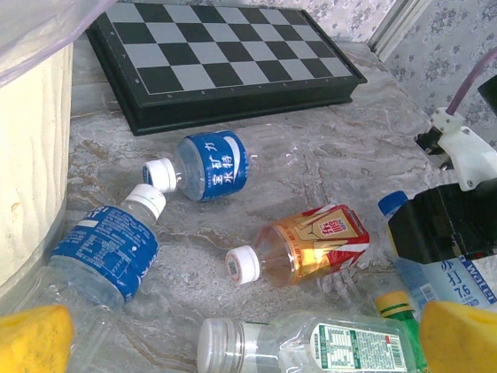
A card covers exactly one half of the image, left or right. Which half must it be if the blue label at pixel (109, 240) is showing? right
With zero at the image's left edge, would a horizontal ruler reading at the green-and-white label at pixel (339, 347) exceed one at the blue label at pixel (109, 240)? yes
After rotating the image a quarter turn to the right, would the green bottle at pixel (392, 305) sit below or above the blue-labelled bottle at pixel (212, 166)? below
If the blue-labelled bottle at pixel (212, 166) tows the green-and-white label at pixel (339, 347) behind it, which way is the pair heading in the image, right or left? left
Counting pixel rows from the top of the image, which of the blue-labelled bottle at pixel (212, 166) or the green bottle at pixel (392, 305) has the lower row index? the blue-labelled bottle
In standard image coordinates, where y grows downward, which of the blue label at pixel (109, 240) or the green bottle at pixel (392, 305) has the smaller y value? the blue label
